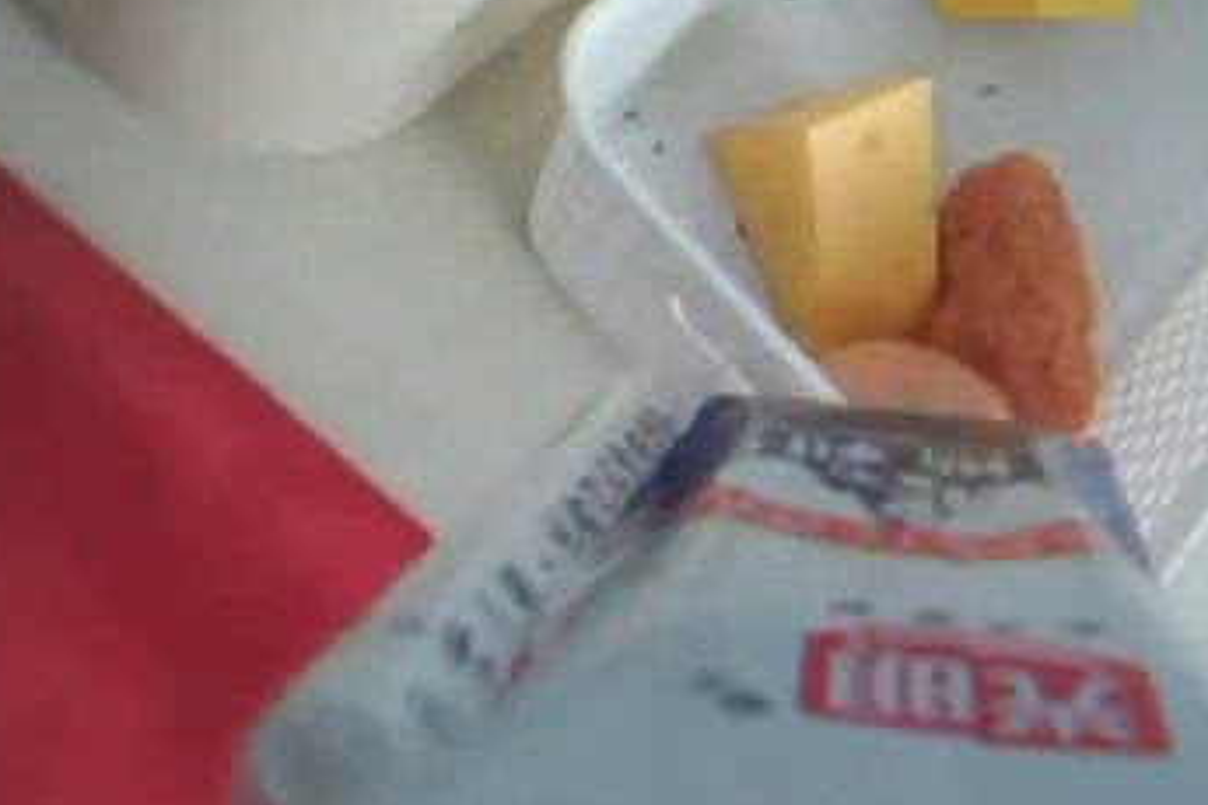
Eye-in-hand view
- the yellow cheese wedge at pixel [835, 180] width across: 4.3 cm
